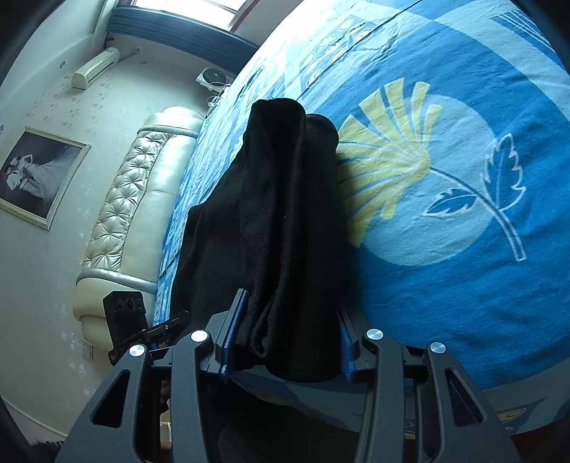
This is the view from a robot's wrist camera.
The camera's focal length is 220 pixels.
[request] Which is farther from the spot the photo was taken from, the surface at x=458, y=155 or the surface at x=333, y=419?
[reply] surface at x=333, y=419
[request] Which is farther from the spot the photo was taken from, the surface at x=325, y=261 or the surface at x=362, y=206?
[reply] surface at x=362, y=206
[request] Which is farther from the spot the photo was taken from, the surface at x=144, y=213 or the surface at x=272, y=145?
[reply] surface at x=144, y=213
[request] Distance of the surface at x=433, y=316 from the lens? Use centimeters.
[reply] 7.1
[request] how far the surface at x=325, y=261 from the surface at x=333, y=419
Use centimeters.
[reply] 9.9
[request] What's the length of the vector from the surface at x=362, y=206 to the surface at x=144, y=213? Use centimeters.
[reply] 140.0
